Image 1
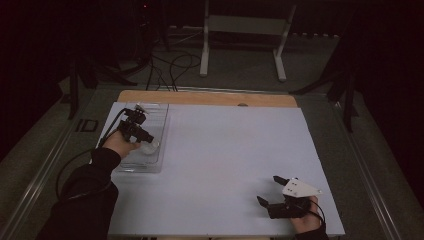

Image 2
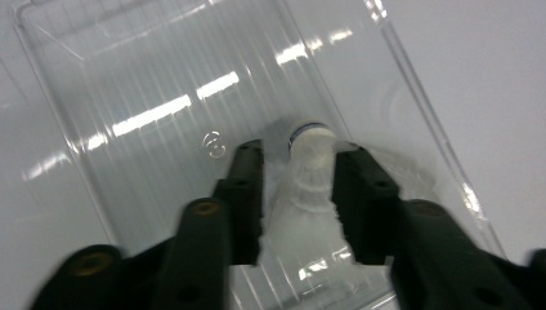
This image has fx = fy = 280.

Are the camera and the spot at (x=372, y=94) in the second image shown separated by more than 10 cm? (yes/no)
Yes
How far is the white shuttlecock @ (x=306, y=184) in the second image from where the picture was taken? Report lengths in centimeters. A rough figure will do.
17 cm
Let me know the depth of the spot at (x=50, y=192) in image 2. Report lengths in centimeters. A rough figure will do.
16 cm
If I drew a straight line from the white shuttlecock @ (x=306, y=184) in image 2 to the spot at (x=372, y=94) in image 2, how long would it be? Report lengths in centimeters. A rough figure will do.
7 cm
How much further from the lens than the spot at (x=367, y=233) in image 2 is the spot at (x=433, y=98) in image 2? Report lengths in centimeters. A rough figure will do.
10 cm
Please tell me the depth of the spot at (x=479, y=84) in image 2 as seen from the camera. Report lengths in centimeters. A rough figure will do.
18 cm
